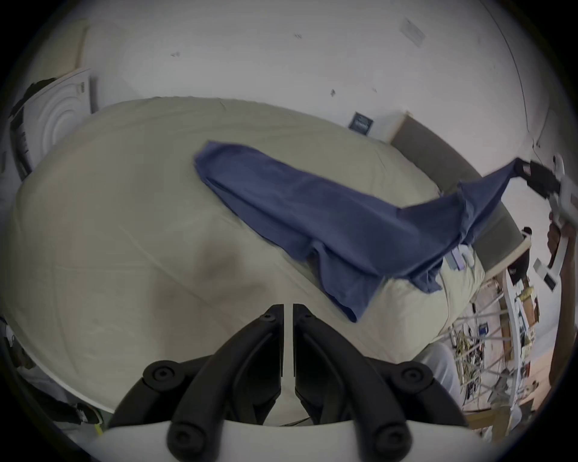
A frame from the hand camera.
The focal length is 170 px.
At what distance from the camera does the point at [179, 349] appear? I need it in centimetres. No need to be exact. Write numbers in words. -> twelve centimetres
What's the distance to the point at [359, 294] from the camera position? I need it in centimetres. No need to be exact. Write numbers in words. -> twenty-two centimetres
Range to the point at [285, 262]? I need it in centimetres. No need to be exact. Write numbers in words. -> twenty-one centimetres
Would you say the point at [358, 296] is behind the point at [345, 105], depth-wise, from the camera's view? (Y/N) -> N
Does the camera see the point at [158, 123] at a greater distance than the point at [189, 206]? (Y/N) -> Y
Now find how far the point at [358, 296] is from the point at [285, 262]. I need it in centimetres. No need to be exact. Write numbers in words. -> eleven centimetres
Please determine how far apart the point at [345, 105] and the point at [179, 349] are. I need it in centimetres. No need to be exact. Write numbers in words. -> one hundred thirty-seven centimetres
